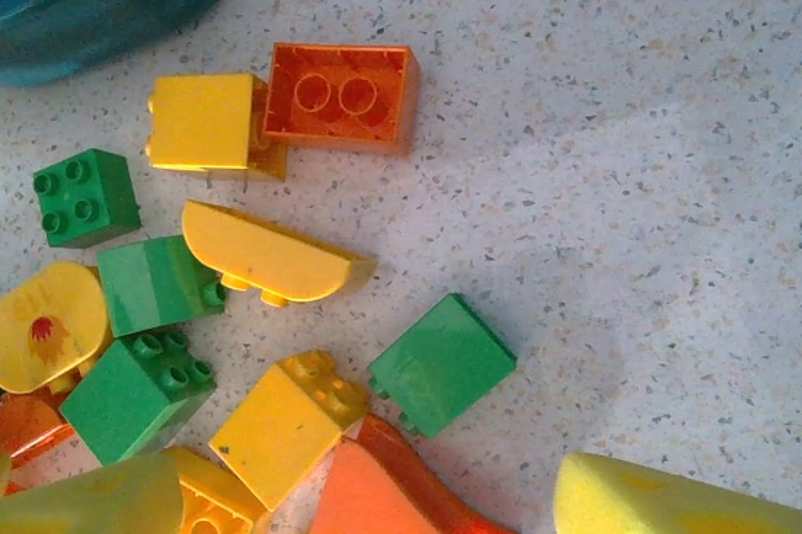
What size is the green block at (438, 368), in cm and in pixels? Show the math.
Real size ≈ 3.9 cm
Endpoints: (398, 404), (487, 326)
Size in the image = √((487 − 398)² + (404 − 326)²) = 118 px
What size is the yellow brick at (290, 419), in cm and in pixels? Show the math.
Real size ≈ 4.6 cm
Endpoints: (239, 475), (334, 373)
Size in the image = √((334 − 239)² + (475 − 373)²) = 139 px
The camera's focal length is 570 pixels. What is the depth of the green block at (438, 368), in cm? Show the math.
Distance from the camera = focal length × real size ÷ size in the image = 570 × 3.9 ÷ 118 = 18.8 cm
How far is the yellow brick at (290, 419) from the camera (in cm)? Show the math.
Distance from the camera = focal length × real size ÷ size in the image = 570 × 4.6 ÷ 139 = 18.9 cm
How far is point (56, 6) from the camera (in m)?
0.177
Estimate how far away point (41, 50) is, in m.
0.205
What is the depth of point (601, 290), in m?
0.185
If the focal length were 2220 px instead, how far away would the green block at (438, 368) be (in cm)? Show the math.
Distance from the camera = focal length × real size ÷ size in the image = 2220 × 3.9 ÷ 118 = 73.4 cm
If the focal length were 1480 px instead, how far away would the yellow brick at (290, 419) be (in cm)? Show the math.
Distance from the camera = focal length × real size ÷ size in the image = 1480 × 4.6 ÷ 139 = 49.0 cm
